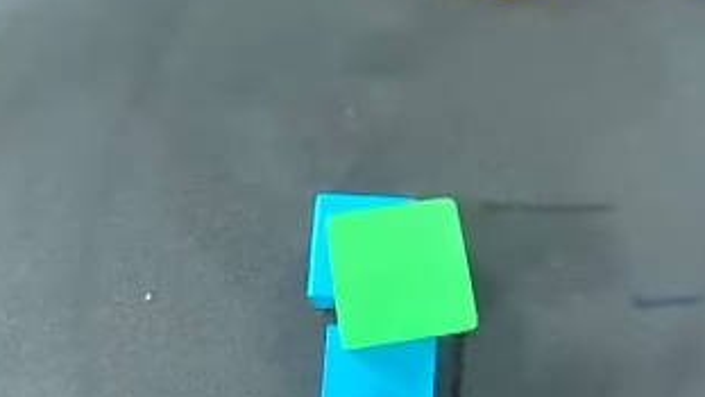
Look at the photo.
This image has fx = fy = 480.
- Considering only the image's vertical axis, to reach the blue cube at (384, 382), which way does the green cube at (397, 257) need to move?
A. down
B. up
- A.
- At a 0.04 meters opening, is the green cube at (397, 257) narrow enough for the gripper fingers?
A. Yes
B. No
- A.
